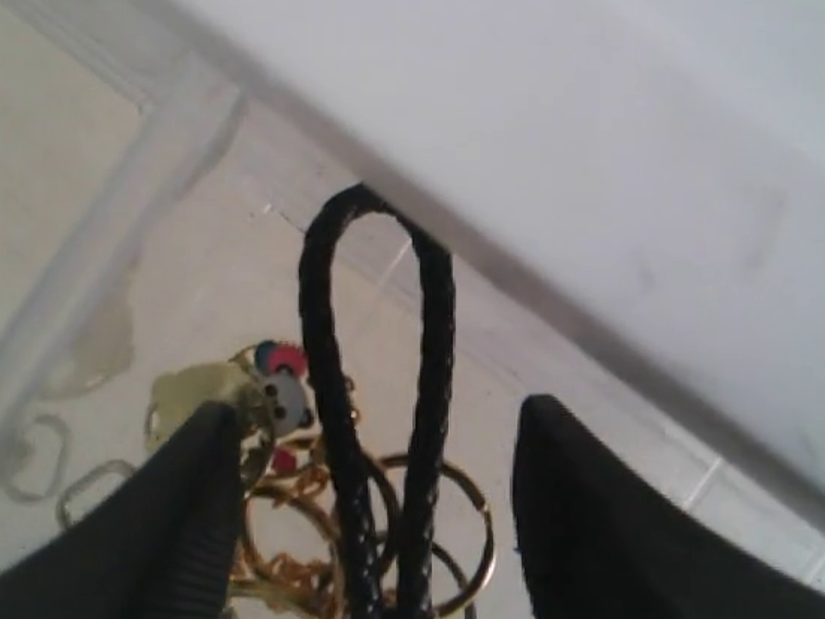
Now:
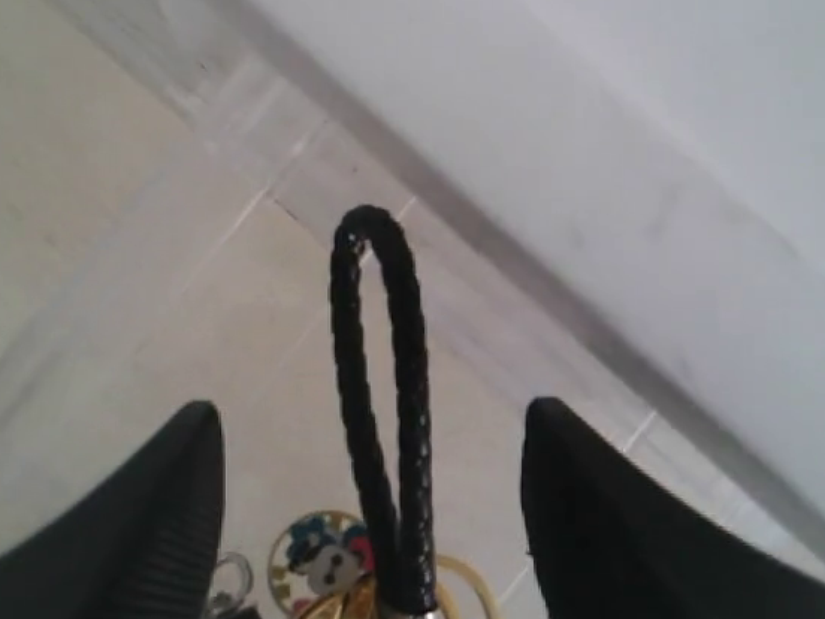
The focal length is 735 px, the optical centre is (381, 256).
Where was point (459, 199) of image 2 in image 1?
[463, 229]
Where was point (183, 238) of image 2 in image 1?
[190, 265]
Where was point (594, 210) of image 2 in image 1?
[658, 231]
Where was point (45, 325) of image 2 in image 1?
[52, 367]
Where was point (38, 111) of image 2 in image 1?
[30, 142]
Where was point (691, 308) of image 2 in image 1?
[811, 365]
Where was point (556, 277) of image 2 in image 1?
[610, 332]
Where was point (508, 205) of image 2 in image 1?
[534, 234]
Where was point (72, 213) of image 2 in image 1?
[73, 247]
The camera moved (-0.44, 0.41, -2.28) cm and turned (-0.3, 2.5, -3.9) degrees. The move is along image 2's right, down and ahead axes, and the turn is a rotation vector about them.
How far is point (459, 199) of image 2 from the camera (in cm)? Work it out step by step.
Same point in image 1: (463, 229)
Lens distortion: small
Without the rotation = (463, 229) rotated by (0.3, -2.5, 3.9) degrees = (432, 230)
Shift in y = 230 - 199 = 31 px
Pixels from centre = 230 - 256 = -26 px
Depth = (focal length · move down - pixels from centre · move ahead) / shift = (735 · 0.41 - (-26) · (-2.28)) / 31 = (301.35 - 59.28) / 31 = 242.07 / 31 = 7.8 cm
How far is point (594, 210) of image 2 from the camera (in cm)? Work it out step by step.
Same point in image 1: (658, 231)
Lens distortion: small
Without the rotation = (658, 231) rotated by (0.3, -2.5, 3.9) degrees = (623, 245)
Shift in y = 245 - 210 = 35 px
Pixels from centre = 245 - 256 = -11 px
Depth = (focal length · move down - pixels from centre · move ahead) / shift = (735 · 0.41 - (-11) · (-2.28)) / 35 = (301.35 - 25.08) / 35 = 276.27 / 35 = 7.9 cm
